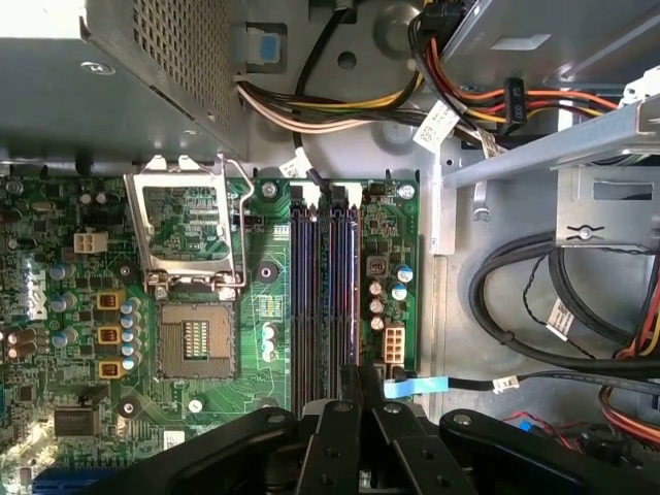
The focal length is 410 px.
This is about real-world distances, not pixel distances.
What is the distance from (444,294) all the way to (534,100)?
109 millimetres

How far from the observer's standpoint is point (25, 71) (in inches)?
3.38

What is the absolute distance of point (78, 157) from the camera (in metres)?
0.204

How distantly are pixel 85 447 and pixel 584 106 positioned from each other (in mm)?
316

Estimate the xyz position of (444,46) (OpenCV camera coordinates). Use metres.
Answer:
(0.048, -0.086, 0.169)

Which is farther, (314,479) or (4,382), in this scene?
(4,382)

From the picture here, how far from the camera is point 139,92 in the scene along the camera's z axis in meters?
0.099

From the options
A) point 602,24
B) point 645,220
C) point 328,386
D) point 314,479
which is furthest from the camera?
point 328,386

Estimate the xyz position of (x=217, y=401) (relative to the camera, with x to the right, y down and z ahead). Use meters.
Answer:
(-0.062, 0.081, 0.220)

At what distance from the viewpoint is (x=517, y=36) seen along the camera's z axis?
148 mm

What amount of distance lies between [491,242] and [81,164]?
0.229 meters

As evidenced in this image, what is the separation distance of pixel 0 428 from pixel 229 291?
146 millimetres

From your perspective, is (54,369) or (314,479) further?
(54,369)

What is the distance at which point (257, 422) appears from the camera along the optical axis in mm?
104

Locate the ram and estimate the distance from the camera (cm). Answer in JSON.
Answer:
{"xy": [342, 298], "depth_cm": 21.1}

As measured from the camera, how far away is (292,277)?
0.210 m

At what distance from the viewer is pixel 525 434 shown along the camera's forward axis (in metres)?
0.100

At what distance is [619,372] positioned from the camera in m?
0.202
